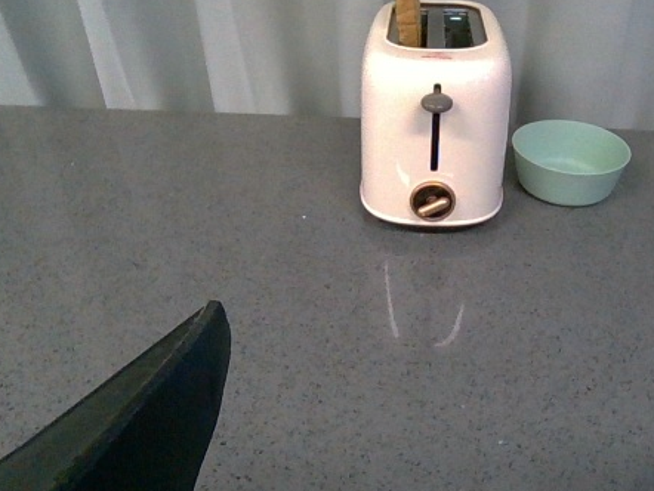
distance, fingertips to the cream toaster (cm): 36.1
